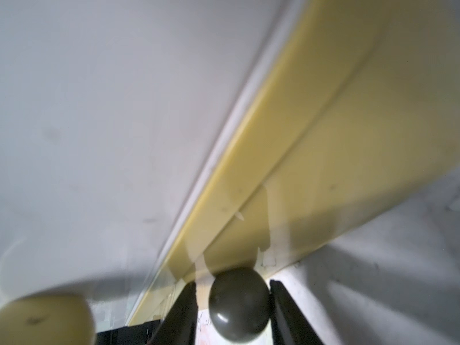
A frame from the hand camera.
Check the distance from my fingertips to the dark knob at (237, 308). 1.8 cm.
